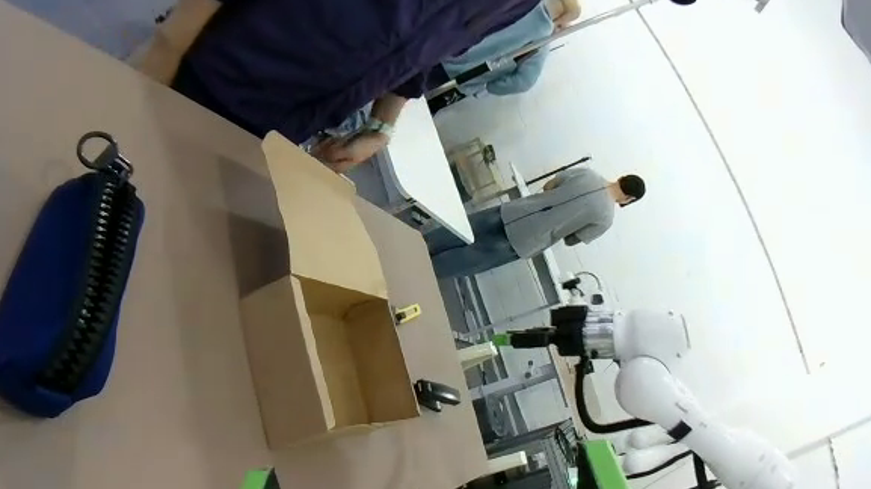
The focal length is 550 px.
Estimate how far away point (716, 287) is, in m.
3.579
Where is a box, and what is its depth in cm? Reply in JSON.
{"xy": [347, 381], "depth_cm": 80.1}
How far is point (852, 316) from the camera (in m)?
3.083
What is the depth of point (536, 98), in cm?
430.0
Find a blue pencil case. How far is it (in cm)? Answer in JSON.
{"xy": [49, 347], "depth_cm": 32.8}
